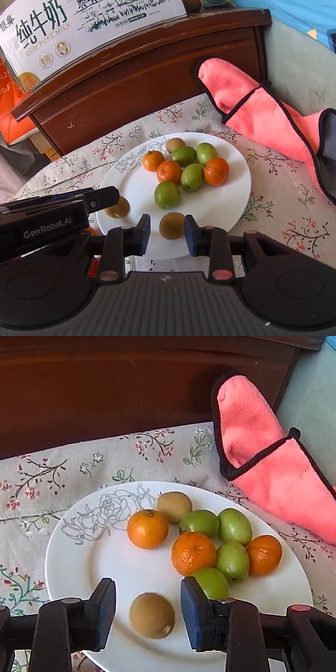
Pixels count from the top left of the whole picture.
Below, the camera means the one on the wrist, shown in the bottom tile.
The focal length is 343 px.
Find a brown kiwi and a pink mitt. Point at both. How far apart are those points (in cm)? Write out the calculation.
Brown kiwi: at (152, 615), depth ≈ 19.6 cm
Pink mitt: at (283, 480), depth ≈ 35.0 cm
Gap in the image plane ≈ 16.9 cm
Depth gap = 35.0 − 19.6 = 15.4 cm
Total distance = √(gap in the image plane² + depth gap²) = √(16.9² + 15.4²) = 22.9 cm
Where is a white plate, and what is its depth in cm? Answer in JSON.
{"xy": [86, 554], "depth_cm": 24.0}
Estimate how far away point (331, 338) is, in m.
0.333
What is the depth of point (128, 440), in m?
0.302
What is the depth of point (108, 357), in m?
0.260
